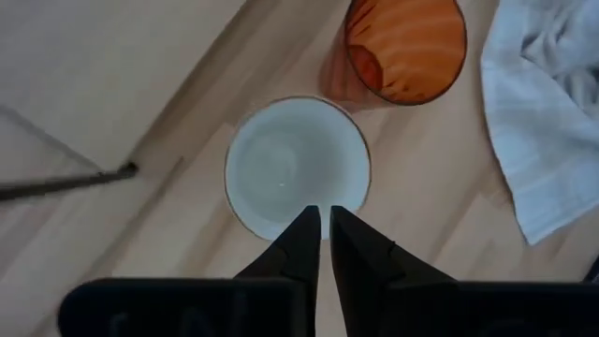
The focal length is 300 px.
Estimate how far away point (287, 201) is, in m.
0.187
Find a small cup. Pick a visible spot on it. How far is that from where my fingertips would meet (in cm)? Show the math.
Where the fingertips would meet: pixel (329, 224), depth: about 11.0 cm
Small cup: pixel (298, 155), depth: about 18.5 cm
Forward = object depth - fingertip depth = 18.5 - 11.0 = 7.5 cm
Right of the fingertips: about -1.2 cm
Down from the fingertips: about -2.9 cm
Distance = sqrt(forward^2 + right^2 + down^2) = sqrt(7.5^2 + (-1.2)^2 + (-2.9)^2) = 8.1 cm
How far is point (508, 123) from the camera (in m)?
0.337
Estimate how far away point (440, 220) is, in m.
0.336
